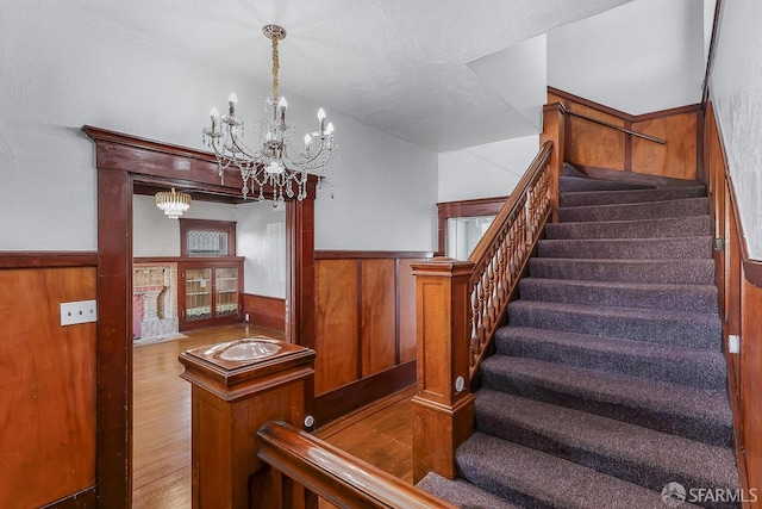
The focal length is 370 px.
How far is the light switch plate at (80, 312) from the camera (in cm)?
189.5
